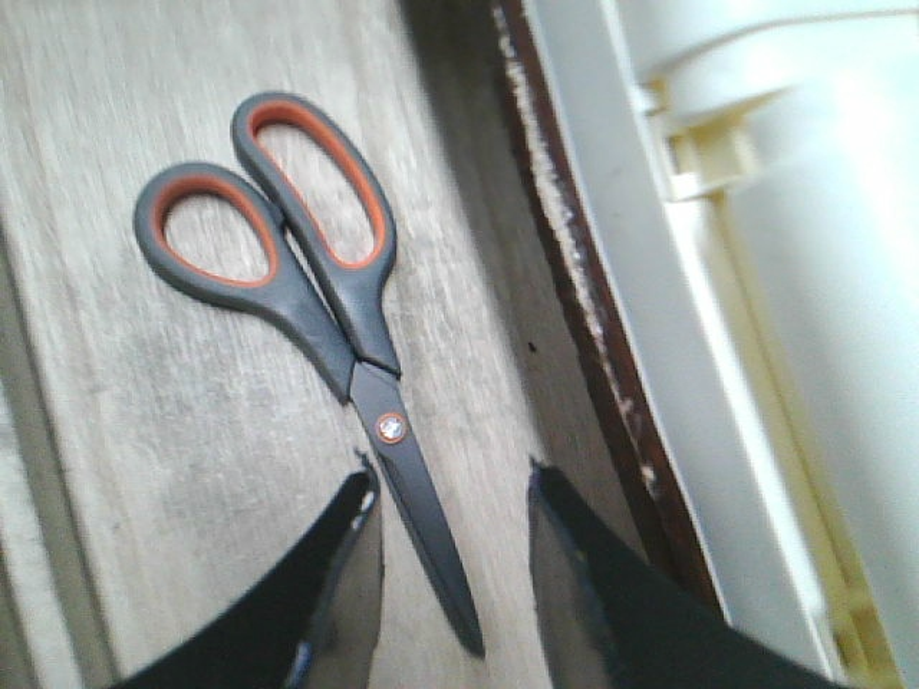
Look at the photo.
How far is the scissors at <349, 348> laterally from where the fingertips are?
Left by 3.7 cm.
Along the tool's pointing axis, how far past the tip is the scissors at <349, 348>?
11.9 cm.
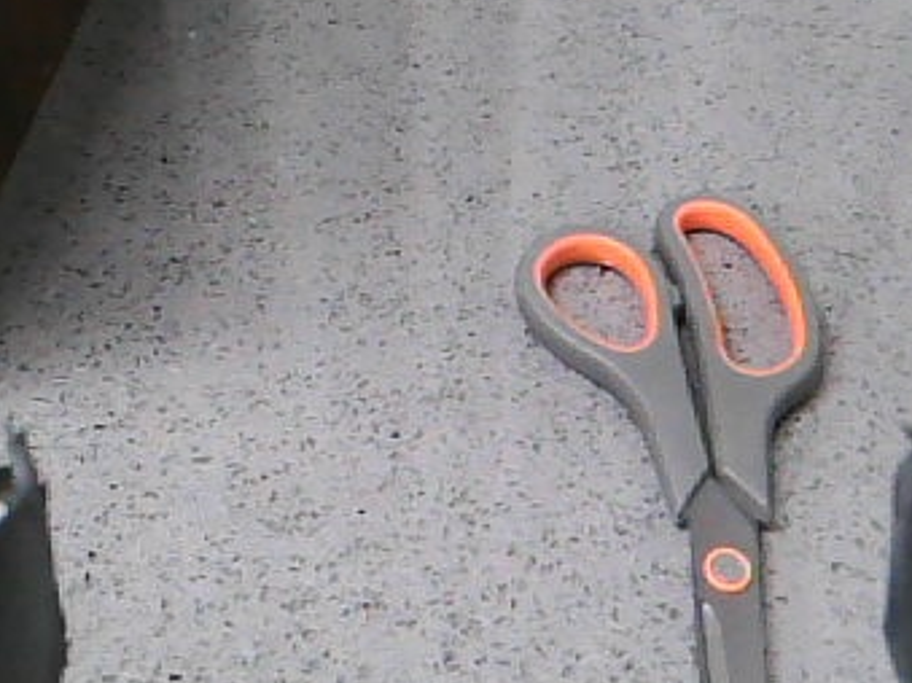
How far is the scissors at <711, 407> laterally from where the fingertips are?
Right by 5.9 cm.
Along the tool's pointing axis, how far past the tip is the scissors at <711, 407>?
18.4 cm.
